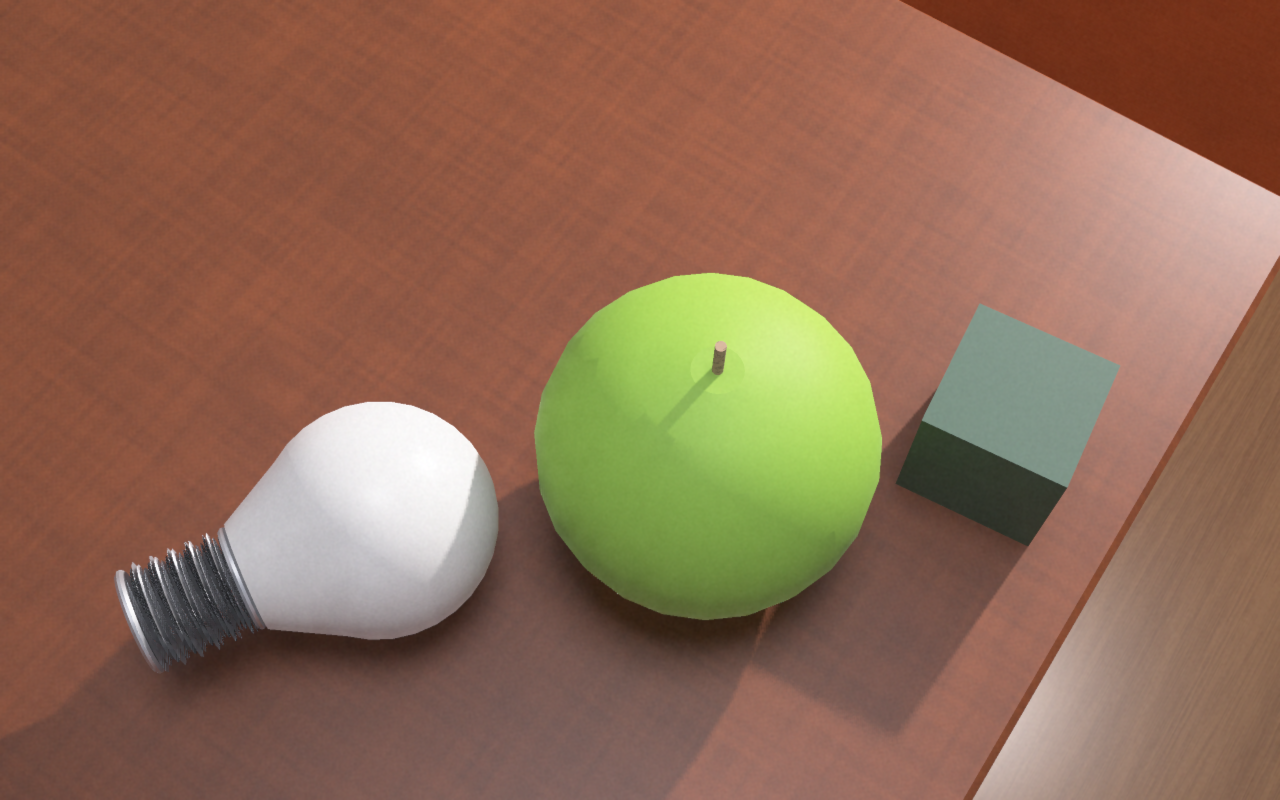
[INFO] depth of the bulb at (330, 540) (inches): 13
